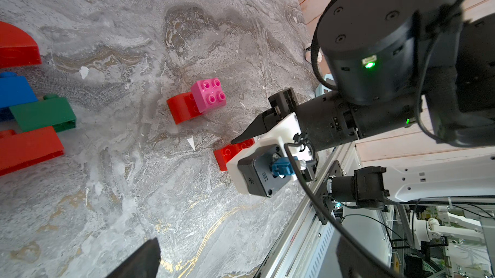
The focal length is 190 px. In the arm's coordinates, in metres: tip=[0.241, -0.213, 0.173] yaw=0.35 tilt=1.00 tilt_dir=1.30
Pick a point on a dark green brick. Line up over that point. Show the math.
Dark green brick: at (43, 114)
Where the gripper would land: (154, 220)
Error right in the picture: about -0.101 m
Error up in the picture: about 0.080 m
Picture right, in the arm's axes = (cos(yaw), sin(yaw)) = (cos(0.35), sin(0.35)) = (0.939, 0.343)
Picture up, in the arm's axes = (-sin(yaw), cos(yaw)) = (-0.343, 0.939)
Move = error right * picture right + error up * picture up = -0.101 * (0.939, 0.343) + 0.080 * (-0.343, 0.939) = (-0.122, 0.040) m
New position = tip + move = (0.241, -0.213) + (-0.122, 0.040) = (0.119, -0.173) m
Distance to move = sqrt((-0.122)^2 + 0.040^2) = 0.128 m
Already lined up (within 0.02 m)? 0.128 >= 0.02, so no
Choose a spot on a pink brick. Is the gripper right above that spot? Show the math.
Pink brick: at (209, 94)
Where the gripper would land: (154, 220)
Error right in the picture: about 0.026 m
Error up in the picture: about 0.133 m
Picture right, in the arm's axes = (cos(yaw), sin(yaw)) = (cos(0.35), sin(0.35)) = (0.939, 0.343)
Picture up, in the arm's axes = (-sin(yaw), cos(yaw)) = (-0.343, 0.939)
Move = error right * picture right + error up * picture up = 0.026 * (0.939, 0.343) + 0.133 * (-0.343, 0.939) = (-0.021, 0.134) m
New position = tip + move = (0.241, -0.213) + (-0.021, 0.134) = (0.220, -0.079) m
Distance to move = sqrt((-0.021)^2 + 0.134^2) = 0.136 m
Lined up (within 0.02 m)? 0.136 >= 0.02, so no
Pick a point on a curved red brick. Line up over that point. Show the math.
Curved red brick: at (181, 110)
Where the gripper would land: (154, 220)
Error right in the picture: about 0.009 m
Error up in the picture: about 0.123 m
Picture right, in the arm's axes = (cos(yaw), sin(yaw)) = (cos(0.35), sin(0.35)) = (0.939, 0.343)
Picture up, in the arm's axes = (-sin(yaw), cos(yaw)) = (-0.343, 0.939)
Move = error right * picture right + error up * picture up = 0.009 * (0.939, 0.343) + 0.123 * (-0.343, 0.939) = (-0.034, 0.119) m
New position = tip + move = (0.241, -0.213) + (-0.034, 0.119) = (0.207, -0.094) m
Distance to move = sqrt((-0.034)^2 + 0.119^2) = 0.124 m
Already lined up (within 0.02 m)? 0.124 >= 0.02, so no
